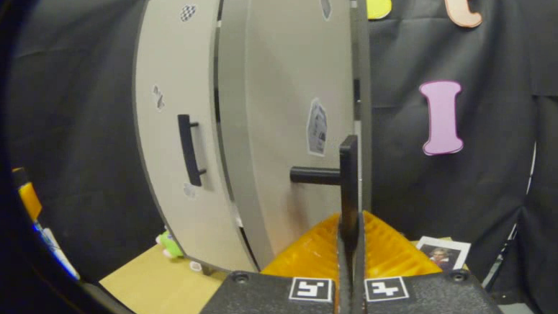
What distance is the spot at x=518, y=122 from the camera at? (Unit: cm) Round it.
Approximately 51 cm
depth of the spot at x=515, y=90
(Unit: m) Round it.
Approximately 0.49 m
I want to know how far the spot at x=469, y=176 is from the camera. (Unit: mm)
Approximately 671 mm
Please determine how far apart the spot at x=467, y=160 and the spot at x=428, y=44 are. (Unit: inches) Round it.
Approximately 21 in
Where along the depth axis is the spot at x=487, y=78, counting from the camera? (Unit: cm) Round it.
Approximately 54 cm
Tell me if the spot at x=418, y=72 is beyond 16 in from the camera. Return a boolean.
True
